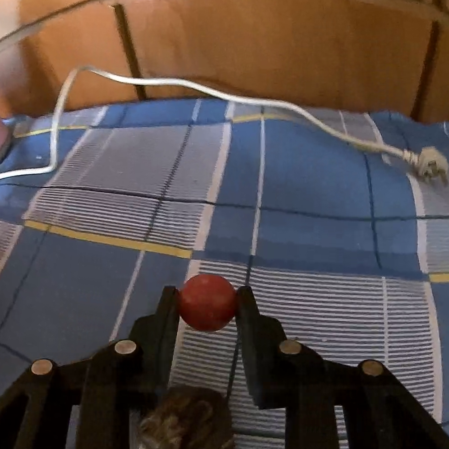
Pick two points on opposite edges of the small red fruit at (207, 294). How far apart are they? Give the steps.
Actual size ≈ 2.4 cm
Endpoints: (207, 273), (207, 332)
Size in pixels = 332 - 273 = 59 px
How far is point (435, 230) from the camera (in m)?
0.161
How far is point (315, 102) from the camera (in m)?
0.314
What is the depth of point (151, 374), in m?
0.064
